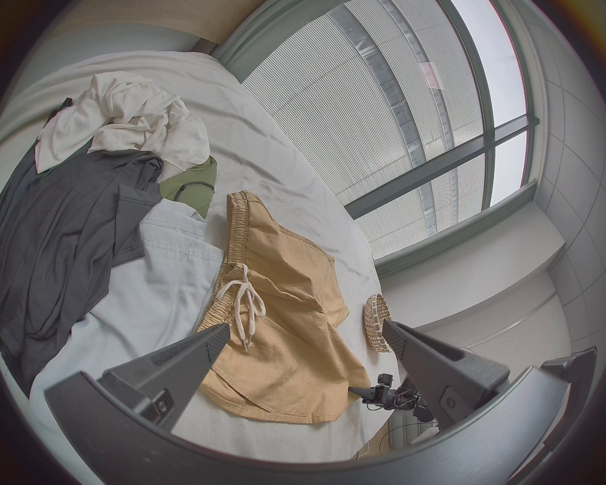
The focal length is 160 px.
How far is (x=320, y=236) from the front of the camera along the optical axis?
2.051 feet

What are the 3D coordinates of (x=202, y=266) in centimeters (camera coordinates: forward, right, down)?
(21.4, -14.5, 3.4)

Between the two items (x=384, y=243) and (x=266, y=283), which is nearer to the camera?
(x=266, y=283)

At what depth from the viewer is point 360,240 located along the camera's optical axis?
129.0cm

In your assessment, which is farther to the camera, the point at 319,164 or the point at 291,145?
the point at 319,164

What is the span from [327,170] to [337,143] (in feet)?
0.782

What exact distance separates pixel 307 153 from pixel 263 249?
1.127 m

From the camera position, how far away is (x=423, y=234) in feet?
5.528

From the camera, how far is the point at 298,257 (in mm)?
448

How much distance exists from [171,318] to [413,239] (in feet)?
7.223

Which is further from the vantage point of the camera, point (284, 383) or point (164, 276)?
point (284, 383)

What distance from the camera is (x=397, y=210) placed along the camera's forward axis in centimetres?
146.4

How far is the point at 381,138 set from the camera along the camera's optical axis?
1048 mm

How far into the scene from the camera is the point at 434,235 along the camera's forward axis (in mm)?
1561

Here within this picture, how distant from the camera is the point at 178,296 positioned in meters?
0.168

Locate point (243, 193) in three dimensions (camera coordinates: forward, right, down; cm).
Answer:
(28.8, -11.0, -9.2)

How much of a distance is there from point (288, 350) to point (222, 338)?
25.4 centimetres

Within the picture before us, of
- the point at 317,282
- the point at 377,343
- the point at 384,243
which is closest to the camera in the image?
the point at 317,282

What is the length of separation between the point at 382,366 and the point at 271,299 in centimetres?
74.0

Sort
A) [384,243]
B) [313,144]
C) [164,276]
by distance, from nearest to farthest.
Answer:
[164,276] → [313,144] → [384,243]

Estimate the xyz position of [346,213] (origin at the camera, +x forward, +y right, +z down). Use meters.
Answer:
(1.299, 0.363, -0.236)

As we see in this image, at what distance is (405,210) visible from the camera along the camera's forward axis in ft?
4.810

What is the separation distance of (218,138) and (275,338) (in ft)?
1.590
